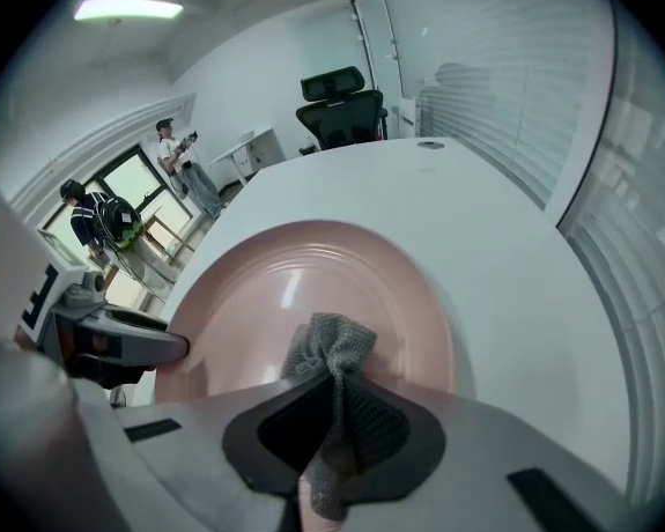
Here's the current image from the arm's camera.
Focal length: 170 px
Prompt: Check if the point at x=220, y=347 is closer to camera than the point at x=190, y=233. Return a boolean.
Response: true

Prompt: Which is further off, the point at x=307, y=234 or the point at x=228, y=196?
Response: The point at x=228, y=196 is the more distant one.

Prompt: Estimate how far from the lens the point at x=369, y=337 is. Use inches.
Response: I'd say 4.1 inches.

Prompt: From where this photo was taken, how far away is the point at x=264, y=335 in inches?
Response: The depth is 5.9 inches.

Prompt: i need the depth for the point at x=224, y=143
Use inches.
Response: I'd say 101.1 inches.

Prompt: I'd like to know the distance between the point at x=224, y=143 and the point at x=228, y=196. Use inches.
Response: They're about 37.4 inches apart.

